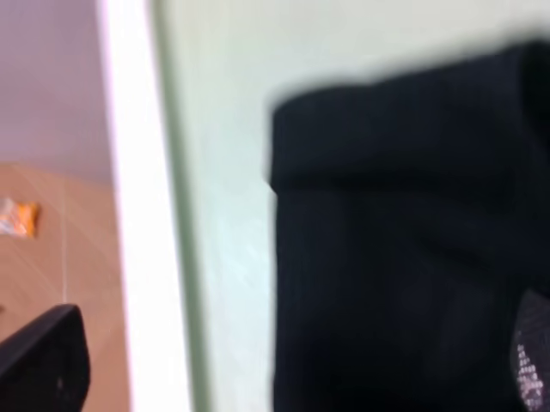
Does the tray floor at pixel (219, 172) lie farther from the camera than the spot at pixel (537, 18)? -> Yes.
